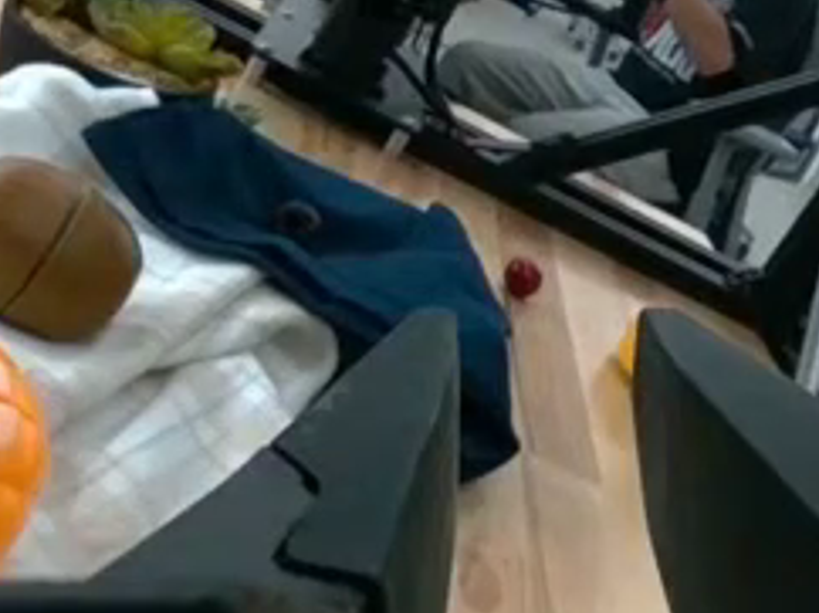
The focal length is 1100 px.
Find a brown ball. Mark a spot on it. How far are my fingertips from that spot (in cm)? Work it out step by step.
Where the fingertips would meet: at (565, 367), depth: about 11.0 cm
Brown ball: at (32, 238), depth: about 35.4 cm
Forward = object depth - fingertip depth = 35.4 - 11.0 = 24.4 cm
Right of the fingertips: about -15.0 cm
Down from the fingertips: about 0.1 cm
Straight-line distance = sqrt(forward^2 + right^2 + down^2) = sqrt(24.4^2 + (-15.0)^2 + 0.1^2) = 28.6 cm
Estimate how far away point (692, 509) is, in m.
0.087
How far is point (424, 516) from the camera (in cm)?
7.7
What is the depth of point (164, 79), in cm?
48.8
